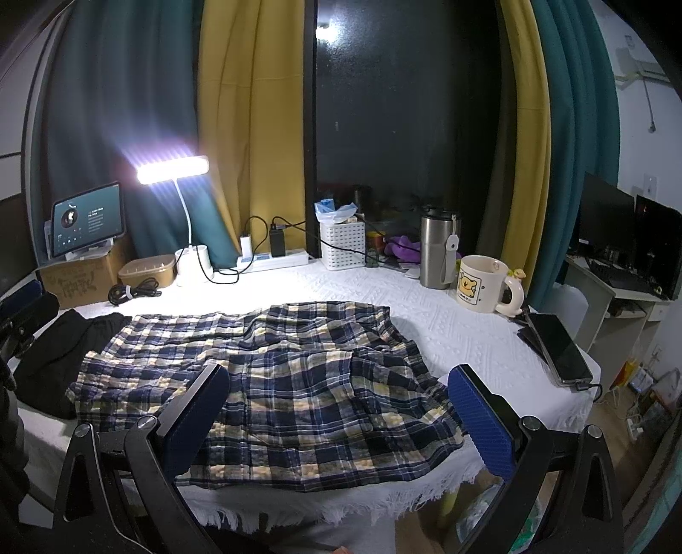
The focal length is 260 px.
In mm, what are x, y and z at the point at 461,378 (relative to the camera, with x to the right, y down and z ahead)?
(50, 35, 94)

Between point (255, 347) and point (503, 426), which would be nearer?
point (503, 426)

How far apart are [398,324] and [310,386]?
209 mm

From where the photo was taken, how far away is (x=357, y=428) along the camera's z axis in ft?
0.73

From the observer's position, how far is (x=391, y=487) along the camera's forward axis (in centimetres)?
18.5

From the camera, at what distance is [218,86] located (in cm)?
39.8

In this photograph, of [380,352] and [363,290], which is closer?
[380,352]

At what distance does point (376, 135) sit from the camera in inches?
25.61

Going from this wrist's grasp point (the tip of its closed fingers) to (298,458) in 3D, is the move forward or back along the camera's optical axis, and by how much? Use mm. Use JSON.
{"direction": "forward", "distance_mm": 80}

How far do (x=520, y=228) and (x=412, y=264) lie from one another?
37.6 cm

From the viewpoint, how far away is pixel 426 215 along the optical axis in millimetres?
478

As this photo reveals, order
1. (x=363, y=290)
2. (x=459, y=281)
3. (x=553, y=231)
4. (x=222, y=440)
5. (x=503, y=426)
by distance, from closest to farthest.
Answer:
(x=503, y=426) → (x=222, y=440) → (x=459, y=281) → (x=363, y=290) → (x=553, y=231)

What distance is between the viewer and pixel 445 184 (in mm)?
738

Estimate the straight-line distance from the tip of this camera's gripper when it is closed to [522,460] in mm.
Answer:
96

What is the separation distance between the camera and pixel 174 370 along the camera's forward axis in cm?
29.7

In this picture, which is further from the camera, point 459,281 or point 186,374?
point 459,281

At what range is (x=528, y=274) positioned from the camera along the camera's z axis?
0.68m

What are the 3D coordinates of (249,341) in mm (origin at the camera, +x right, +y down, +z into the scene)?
(-142, 79, 391)

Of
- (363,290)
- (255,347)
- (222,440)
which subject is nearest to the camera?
(222,440)

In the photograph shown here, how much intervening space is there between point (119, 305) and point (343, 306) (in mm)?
541

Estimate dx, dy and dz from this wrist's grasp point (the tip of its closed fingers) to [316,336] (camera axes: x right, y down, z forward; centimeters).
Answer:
(-3.7, 3.1, 26.5)

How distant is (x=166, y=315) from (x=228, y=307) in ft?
0.46

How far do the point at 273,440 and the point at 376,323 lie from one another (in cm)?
23.6

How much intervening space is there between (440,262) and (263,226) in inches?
17.82

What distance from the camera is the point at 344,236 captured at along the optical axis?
0.61 meters

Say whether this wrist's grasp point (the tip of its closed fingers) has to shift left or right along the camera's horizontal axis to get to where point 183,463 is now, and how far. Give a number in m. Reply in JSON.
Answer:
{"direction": "left", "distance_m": 0.052}

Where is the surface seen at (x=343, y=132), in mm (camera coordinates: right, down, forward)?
(12, -440, 632)
